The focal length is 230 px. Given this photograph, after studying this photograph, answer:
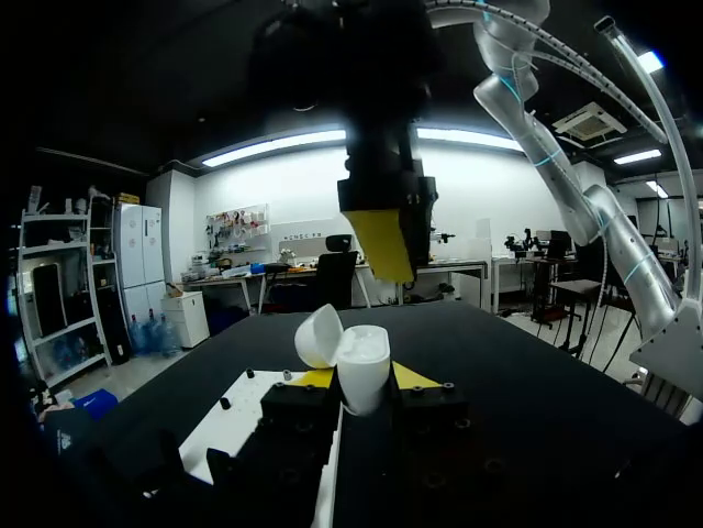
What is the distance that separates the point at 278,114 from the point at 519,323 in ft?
13.404

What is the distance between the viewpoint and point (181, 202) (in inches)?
104.68

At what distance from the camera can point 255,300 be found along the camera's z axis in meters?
2.834

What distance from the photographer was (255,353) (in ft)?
1.267

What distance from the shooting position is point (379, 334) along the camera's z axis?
0.124 metres

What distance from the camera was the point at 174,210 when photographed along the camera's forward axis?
2.497 meters

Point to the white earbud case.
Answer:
(357, 363)

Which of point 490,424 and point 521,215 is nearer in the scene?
point 490,424

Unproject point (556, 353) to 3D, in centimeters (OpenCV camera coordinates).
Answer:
(31.0, 12.6, 27.1)

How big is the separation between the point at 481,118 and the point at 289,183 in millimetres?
2909

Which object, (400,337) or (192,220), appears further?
(192,220)

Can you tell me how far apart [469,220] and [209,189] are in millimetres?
4111

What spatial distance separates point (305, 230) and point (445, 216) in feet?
6.325

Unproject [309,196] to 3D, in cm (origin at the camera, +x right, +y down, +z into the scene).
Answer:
(-80.9, -111.7, 301.2)

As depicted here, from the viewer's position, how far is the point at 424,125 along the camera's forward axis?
2.509 meters

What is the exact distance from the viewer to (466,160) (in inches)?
117.12

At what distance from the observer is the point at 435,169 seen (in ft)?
9.822

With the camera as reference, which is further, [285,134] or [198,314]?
[285,134]
